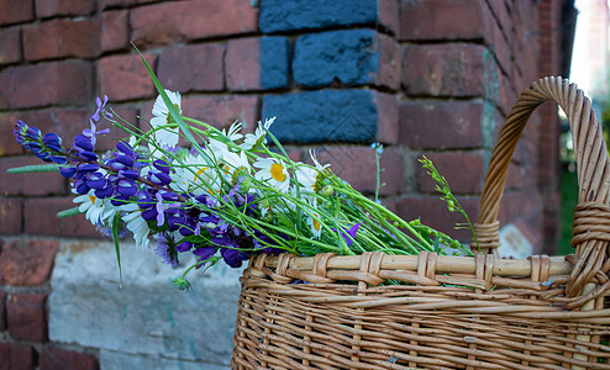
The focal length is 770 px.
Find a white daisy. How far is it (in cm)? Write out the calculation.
Pixel: (164, 120)
Opposite edges: (162, 147), (168, 90)
Apparent span = √((168 − 162)² + (147 − 90)²) = 57 px
Real span ≈ 4.9 cm
Depth = focal length × real span / apparent span = 770 × 4.9 / 57 = 66.2 cm
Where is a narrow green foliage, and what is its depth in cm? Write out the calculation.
Pixel: (448, 196)
Opposite edges: (422, 156), (479, 250)
Apparent span = √((479 − 422)² + (250 − 156)²) = 110 px
Real span ≈ 11.0 cm
Depth = focal length × real span / apparent span = 770 × 11.0 / 110 = 77.0 cm
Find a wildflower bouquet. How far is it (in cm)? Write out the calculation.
Pixel: (220, 190)
Opposite edges: (16, 138), (461, 246)
Apparent span = √((461 − 16)² + (246 − 138)²) = 458 px
Real span ≈ 38.2 cm
Depth = focal length × real span / apparent span = 770 × 38.2 / 458 = 64.2 cm
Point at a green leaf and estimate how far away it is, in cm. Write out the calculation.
Pixel: (168, 102)
Opposite edges: (132, 43), (198, 149)
Apparent span = √((198 − 132)² + (149 − 43)²) = 125 px
Real span ≈ 9.5 cm
Depth = focal length × real span / apparent span = 770 × 9.5 / 125 = 58.5 cm
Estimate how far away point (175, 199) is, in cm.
62.6
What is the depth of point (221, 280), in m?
0.96
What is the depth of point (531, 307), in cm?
56.6
